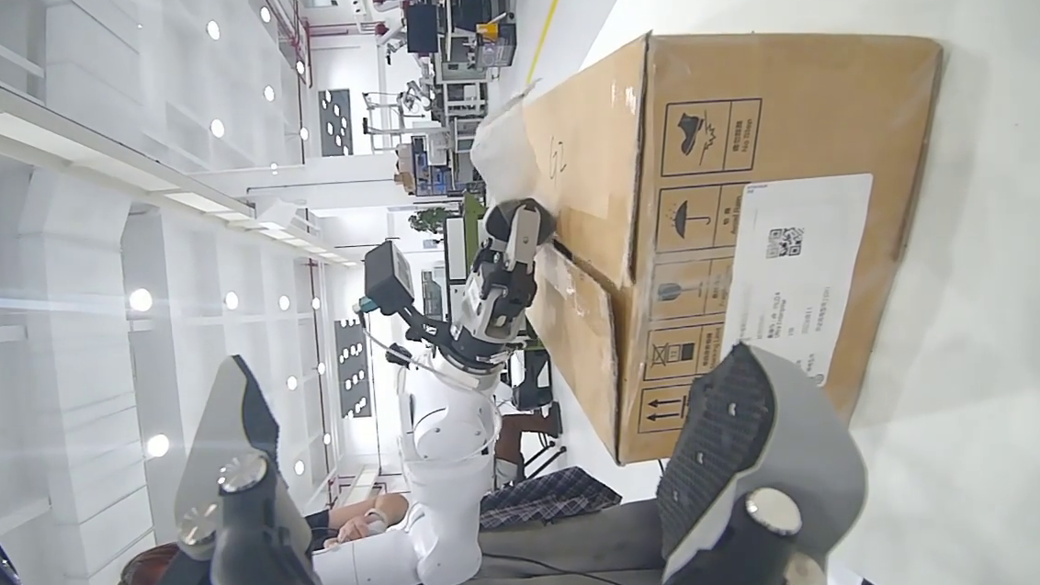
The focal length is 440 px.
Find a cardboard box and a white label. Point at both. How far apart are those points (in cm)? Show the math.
Cardboard box: pixel (729, 190), depth ≈ 22.1 cm
White label: pixel (799, 233), depth ≈ 23.4 cm
Gap across the image ≈ 5.2 cm
Depth gap = 23.4 - 22.1 = 1.3 cm
Total distance = √(gap across the image² + depth gap²) = √(5.2² + 1.3²) = 5.4 cm
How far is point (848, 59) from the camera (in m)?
0.189
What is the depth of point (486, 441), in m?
0.463
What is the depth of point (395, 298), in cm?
36.2
